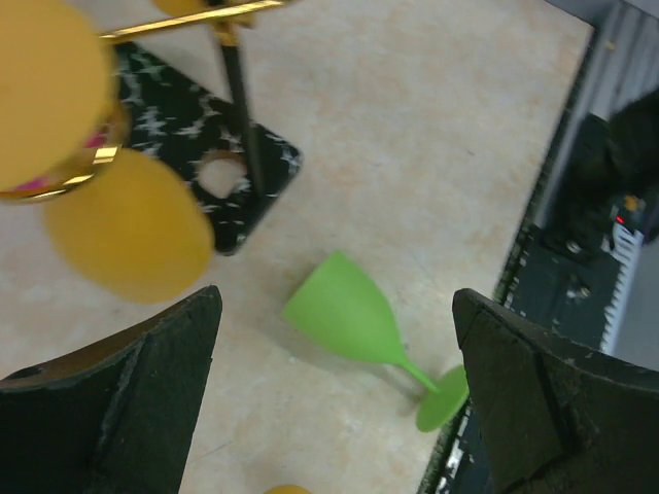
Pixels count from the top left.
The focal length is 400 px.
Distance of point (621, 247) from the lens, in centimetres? Its depth is about 47.2cm.
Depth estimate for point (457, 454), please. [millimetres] Point (457, 454) sits about 392mm away.
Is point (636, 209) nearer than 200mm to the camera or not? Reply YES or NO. NO
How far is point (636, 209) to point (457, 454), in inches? I get 14.5in.
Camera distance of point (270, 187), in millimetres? It's about 420mm away.
